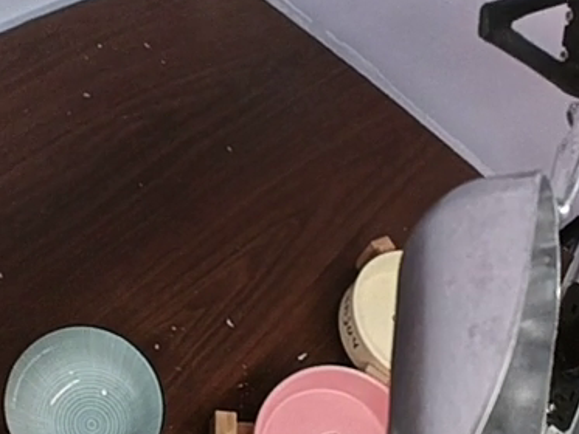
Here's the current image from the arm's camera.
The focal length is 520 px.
The point at column 301, row 19 is it farther from camera than the point at column 17, row 347? Answer yes or no.

Yes

Give the 3D distance separating the point at column 283, row 50 and the point at column 576, row 264. Answer in inches.

19.1 inches

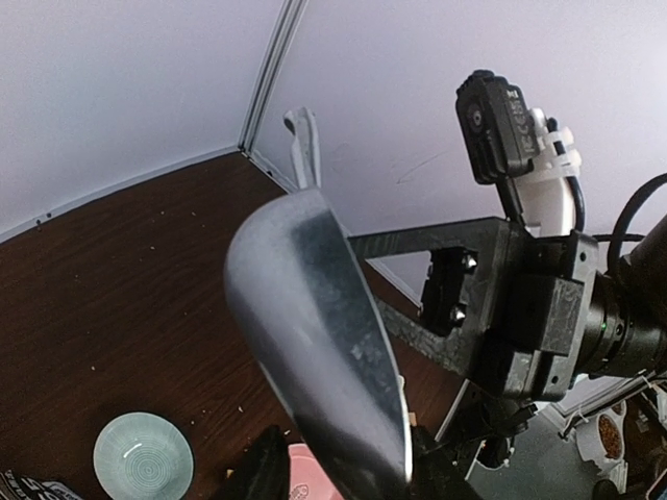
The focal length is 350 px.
The point at column 196, row 220 is it farther from camera than the point at column 587, row 325? Answer yes or no.

Yes

Give the 3D distance separating the point at column 196, row 220 and the point at column 596, row 478. Answer in inches.

39.7 inches

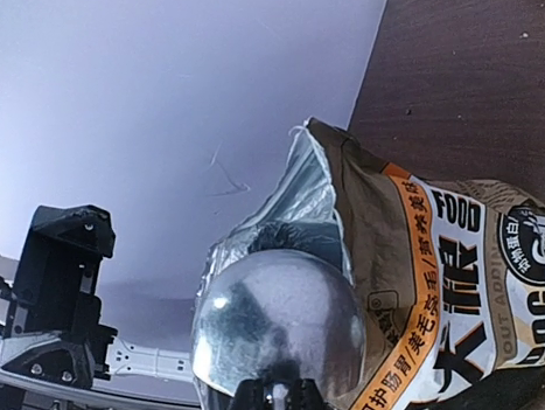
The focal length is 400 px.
The point at column 22, row 21 is it farther from camera than the point at column 407, row 390? Answer yes or no.

Yes

Give the 3D distance separating the point at column 22, row 21 and the point at column 305, row 263. Answer in inches.

27.7 inches

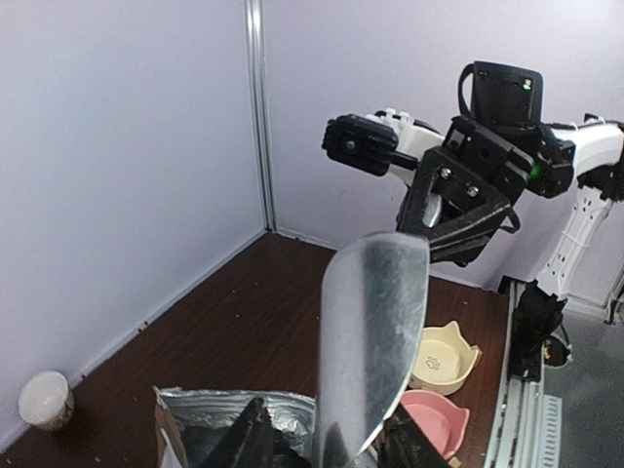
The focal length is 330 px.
The point at column 258, row 301 is it farther from camera than the point at column 120, row 251? Answer yes or no.

Yes

Give the 3D distance separating the point at column 258, row 301 and the point at column 308, row 179. Answer in inches.

14.8 inches

